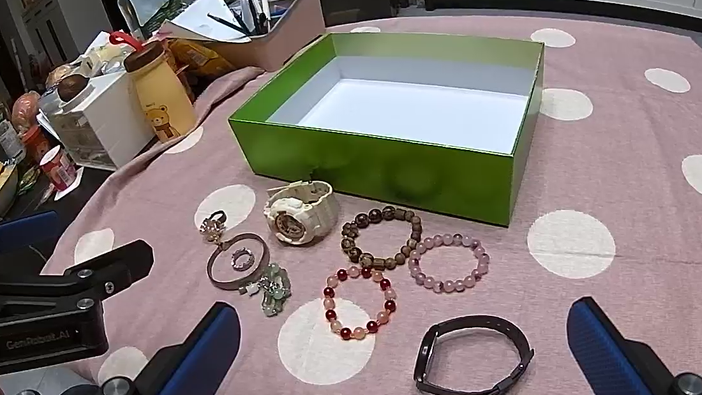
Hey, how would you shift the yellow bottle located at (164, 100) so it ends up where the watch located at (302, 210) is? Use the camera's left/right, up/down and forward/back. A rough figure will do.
Right 25 cm, down 14 cm, back 15 cm.

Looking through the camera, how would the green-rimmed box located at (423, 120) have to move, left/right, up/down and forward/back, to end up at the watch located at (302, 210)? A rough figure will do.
Left 10 cm, down 9 cm, back 12 cm.

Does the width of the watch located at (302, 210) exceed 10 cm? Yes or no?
No.

